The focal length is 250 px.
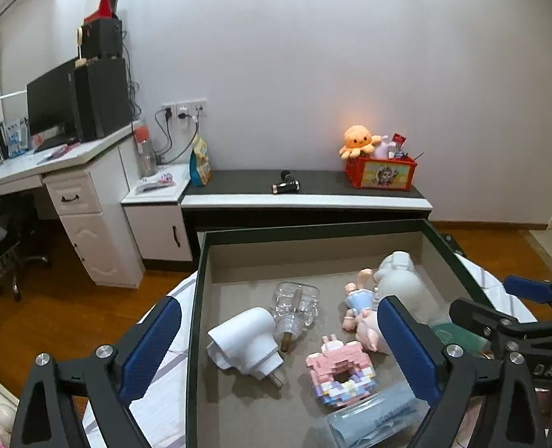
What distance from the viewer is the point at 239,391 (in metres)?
0.174

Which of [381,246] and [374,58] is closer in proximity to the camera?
[381,246]

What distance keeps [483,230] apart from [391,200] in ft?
4.365

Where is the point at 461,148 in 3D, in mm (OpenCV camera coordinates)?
(1187, -486, 1238)

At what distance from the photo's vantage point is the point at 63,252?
4.220 ft

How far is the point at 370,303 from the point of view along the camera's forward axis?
21.3cm

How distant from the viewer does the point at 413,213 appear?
1079 millimetres

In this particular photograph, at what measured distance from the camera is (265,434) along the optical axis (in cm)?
14.3

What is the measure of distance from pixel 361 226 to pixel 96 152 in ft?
3.240

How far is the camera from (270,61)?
102.1 cm

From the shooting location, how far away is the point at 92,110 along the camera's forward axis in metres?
0.787

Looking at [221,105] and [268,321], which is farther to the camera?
[221,105]

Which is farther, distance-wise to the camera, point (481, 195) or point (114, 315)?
point (481, 195)

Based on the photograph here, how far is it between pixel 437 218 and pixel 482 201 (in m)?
0.457

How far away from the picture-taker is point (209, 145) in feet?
4.117

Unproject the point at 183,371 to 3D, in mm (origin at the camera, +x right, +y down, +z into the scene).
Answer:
(-83, 132, 187)

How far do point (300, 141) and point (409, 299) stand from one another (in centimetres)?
116.4
